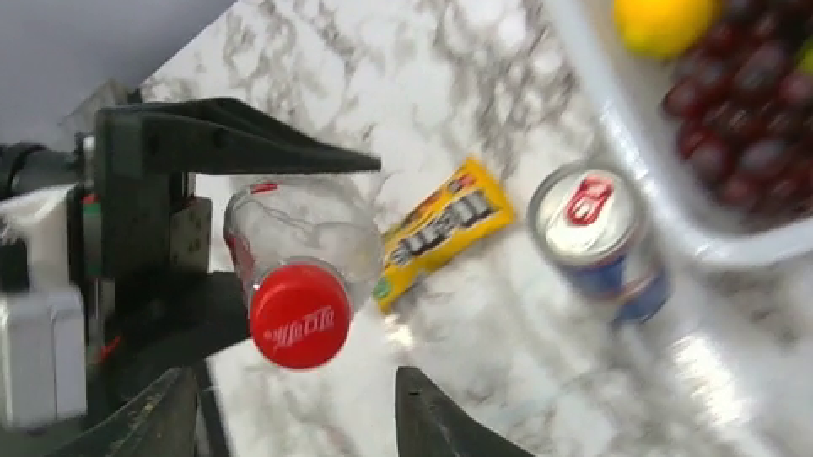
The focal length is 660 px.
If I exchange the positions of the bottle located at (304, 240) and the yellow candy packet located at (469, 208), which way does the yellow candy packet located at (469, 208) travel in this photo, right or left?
Left.
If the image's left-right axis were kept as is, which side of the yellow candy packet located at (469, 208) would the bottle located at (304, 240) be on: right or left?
Left.
